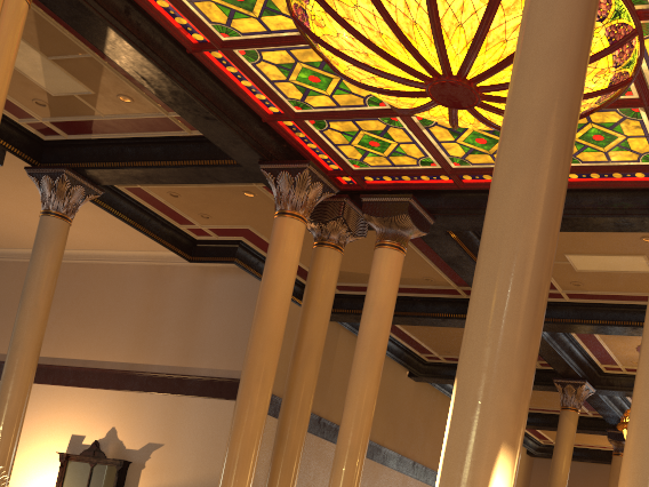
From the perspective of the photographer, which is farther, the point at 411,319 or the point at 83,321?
the point at 83,321

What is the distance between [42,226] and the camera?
13.3 metres

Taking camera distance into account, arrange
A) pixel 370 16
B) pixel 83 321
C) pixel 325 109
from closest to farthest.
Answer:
pixel 370 16
pixel 325 109
pixel 83 321

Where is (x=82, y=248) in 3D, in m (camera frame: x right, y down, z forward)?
(-3.96, 0.18, 17.94)

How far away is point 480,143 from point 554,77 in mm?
6051

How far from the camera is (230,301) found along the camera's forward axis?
1616cm

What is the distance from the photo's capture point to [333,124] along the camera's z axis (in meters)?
11.1

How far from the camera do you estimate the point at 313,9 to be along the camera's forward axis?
8.74m

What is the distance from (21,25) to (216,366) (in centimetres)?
813

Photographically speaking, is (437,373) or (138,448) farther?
(437,373)

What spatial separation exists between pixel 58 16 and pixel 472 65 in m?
3.76

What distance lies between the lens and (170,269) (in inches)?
670

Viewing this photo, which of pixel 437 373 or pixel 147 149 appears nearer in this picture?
pixel 147 149

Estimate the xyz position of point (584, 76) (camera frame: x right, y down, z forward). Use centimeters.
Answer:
(119, -78, 481)

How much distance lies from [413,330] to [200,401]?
13.9ft

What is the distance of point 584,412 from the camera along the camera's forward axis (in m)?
21.2

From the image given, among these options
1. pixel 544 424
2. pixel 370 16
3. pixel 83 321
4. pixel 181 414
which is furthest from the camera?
pixel 544 424

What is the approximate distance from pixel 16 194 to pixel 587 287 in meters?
8.42

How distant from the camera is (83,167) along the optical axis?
13.2 metres

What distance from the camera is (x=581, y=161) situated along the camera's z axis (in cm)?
1054

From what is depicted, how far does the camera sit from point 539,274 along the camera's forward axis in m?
4.43

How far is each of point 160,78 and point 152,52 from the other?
339mm

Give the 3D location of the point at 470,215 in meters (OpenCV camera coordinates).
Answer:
(1.66, -0.34, 11.80)
